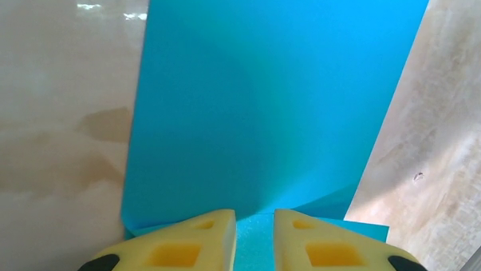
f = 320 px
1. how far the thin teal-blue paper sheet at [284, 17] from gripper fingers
Around 6 centimetres.
